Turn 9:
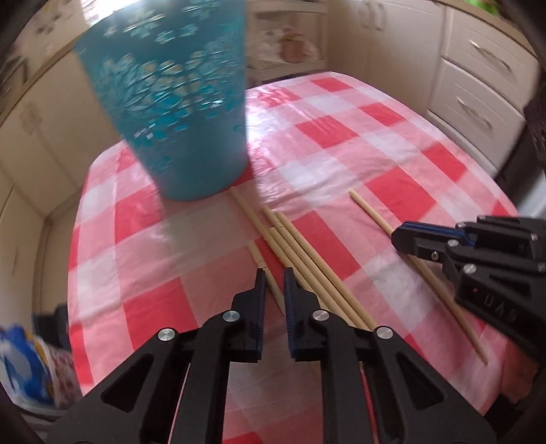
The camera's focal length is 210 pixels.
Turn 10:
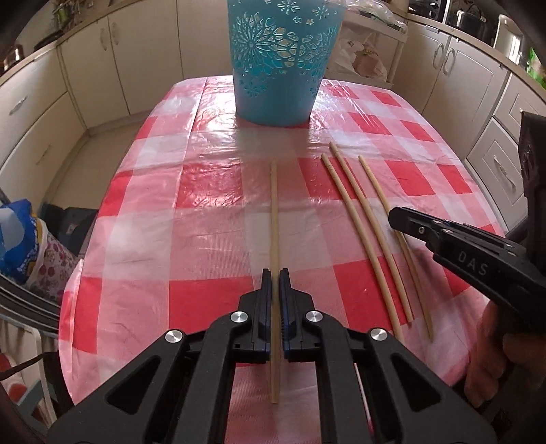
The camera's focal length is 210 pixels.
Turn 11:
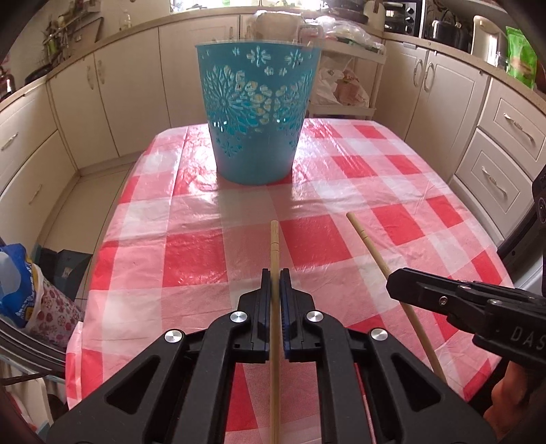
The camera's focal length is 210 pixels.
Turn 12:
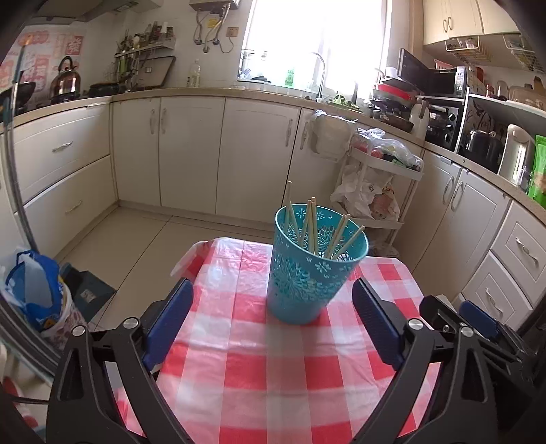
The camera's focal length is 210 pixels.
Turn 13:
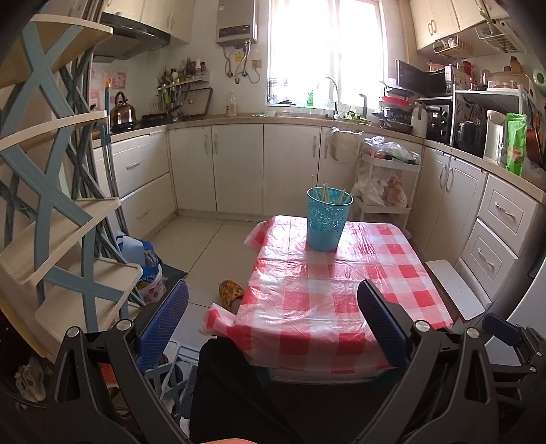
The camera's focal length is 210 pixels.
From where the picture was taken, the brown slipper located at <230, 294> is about 36 in away.
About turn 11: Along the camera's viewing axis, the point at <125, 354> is 4 in out.
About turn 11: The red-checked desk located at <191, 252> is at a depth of 7 in.
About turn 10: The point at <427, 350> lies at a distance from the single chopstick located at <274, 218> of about 6 in.
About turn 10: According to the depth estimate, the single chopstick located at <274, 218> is 6 in from the camera.
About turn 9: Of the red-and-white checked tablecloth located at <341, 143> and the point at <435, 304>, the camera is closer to the point at <435, 304>.
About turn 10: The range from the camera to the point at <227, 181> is 7 in.
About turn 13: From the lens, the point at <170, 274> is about 41 in away.
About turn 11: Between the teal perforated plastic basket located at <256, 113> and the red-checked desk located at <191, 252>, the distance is 5 in.
